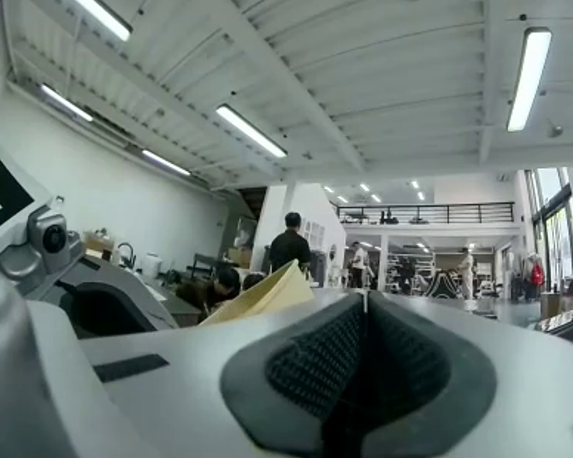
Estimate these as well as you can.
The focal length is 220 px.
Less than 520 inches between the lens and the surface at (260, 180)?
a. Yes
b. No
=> a. Yes
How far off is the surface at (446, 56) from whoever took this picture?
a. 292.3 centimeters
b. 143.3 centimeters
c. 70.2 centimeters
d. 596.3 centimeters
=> b. 143.3 centimeters
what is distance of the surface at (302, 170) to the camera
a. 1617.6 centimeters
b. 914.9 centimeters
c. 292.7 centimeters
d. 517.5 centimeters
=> d. 517.5 centimeters
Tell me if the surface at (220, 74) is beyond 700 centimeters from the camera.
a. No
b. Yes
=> a. No
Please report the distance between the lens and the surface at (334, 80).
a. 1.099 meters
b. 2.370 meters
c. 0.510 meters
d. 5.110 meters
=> b. 2.370 meters
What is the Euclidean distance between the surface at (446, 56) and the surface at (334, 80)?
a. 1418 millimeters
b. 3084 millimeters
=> a. 1418 millimeters
